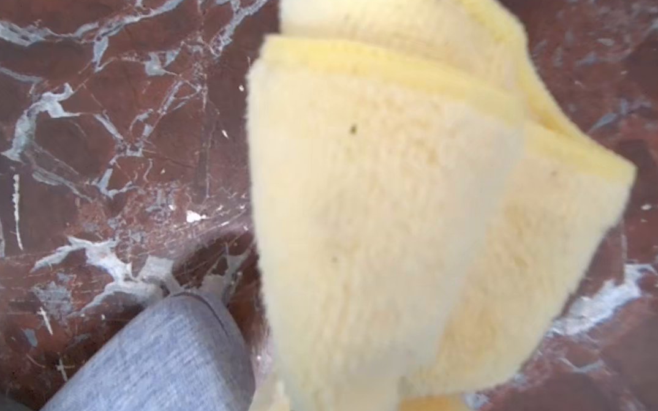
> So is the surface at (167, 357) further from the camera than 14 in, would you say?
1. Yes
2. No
2
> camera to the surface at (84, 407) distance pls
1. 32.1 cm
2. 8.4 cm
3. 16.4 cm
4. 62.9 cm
3
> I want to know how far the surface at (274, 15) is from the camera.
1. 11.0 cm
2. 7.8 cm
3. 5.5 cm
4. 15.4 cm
4
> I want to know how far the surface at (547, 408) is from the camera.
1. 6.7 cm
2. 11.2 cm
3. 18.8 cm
3
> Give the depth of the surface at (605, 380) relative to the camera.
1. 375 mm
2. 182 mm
2
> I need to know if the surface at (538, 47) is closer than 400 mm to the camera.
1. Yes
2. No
1
